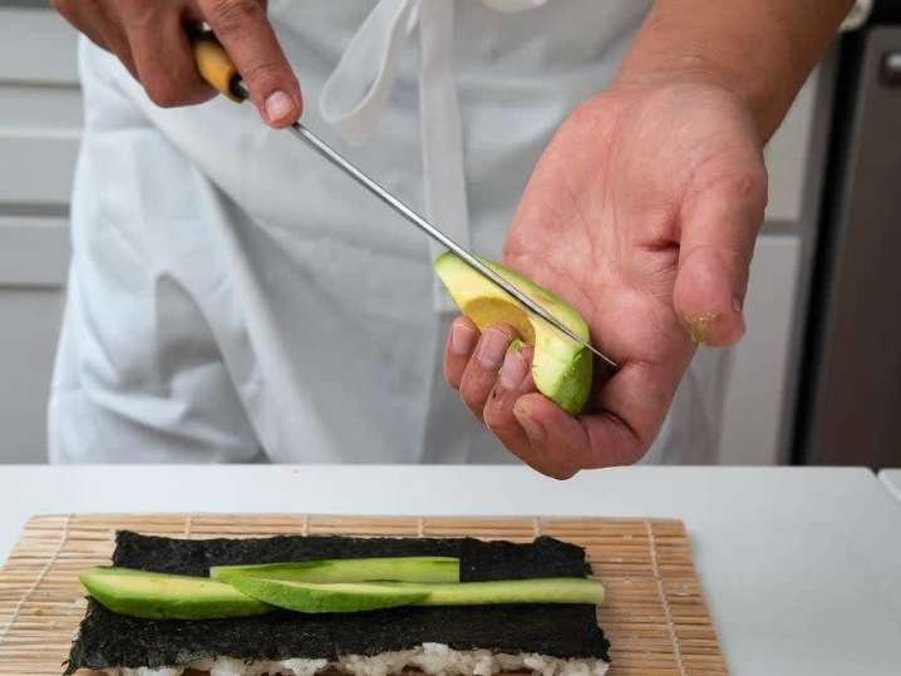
In this image, the depth of the avocado half seen at column 532, row 330 is roughly 0.76 metres.
The nearer to the camera, of point column 129, row 274 and the chef's knife seen at column 239, row 93, is the chef's knife seen at column 239, row 93.
Point column 616, row 409 sits 0.72 metres from the camera.
